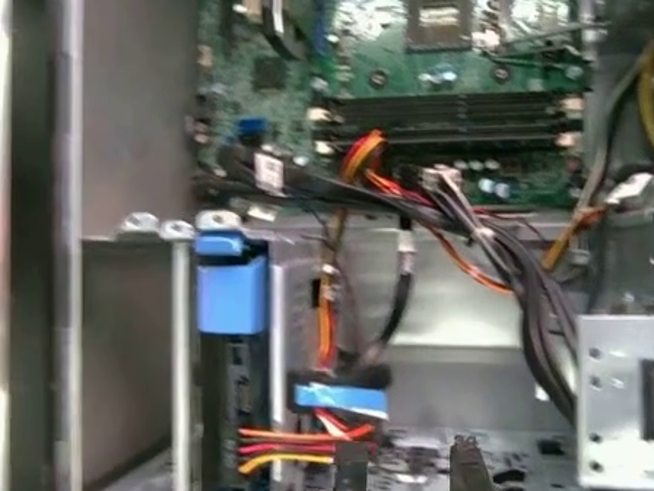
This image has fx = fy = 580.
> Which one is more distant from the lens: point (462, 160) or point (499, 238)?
Point (462, 160)
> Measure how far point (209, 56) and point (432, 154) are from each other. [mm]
162 millimeters
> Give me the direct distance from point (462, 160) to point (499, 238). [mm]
74 millimeters
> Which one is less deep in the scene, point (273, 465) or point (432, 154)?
Point (273, 465)
